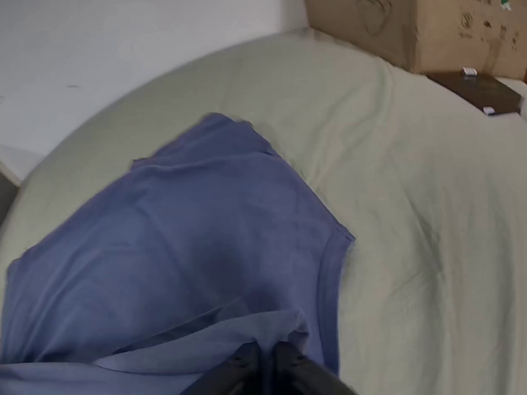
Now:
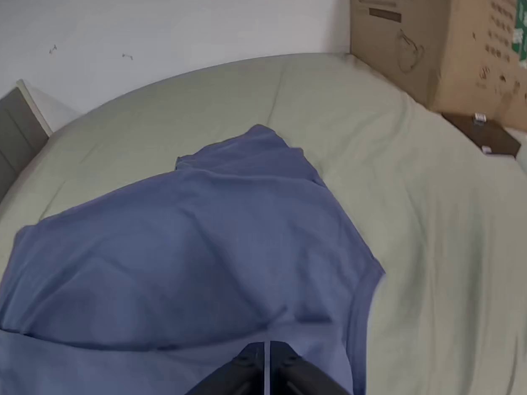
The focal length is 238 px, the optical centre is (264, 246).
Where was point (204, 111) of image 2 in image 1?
[149, 131]
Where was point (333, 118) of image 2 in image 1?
[294, 107]
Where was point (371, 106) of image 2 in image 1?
[340, 81]
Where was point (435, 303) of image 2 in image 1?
[452, 360]
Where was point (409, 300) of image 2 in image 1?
[418, 365]
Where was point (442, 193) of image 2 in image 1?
[450, 185]
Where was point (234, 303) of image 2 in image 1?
out of view
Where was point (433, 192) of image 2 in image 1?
[438, 186]
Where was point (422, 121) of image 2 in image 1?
[406, 87]
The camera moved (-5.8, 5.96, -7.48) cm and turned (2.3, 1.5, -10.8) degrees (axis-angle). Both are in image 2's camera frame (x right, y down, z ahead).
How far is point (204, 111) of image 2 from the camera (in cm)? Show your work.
Same point in image 1: (149, 131)
Lens distortion: too large to triangulate
Estimated depth ≈ 49.9 cm
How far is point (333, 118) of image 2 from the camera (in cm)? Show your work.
Same point in image 1: (294, 107)
Lens distortion: too large to triangulate
Estimated depth ≈ 41.1 cm
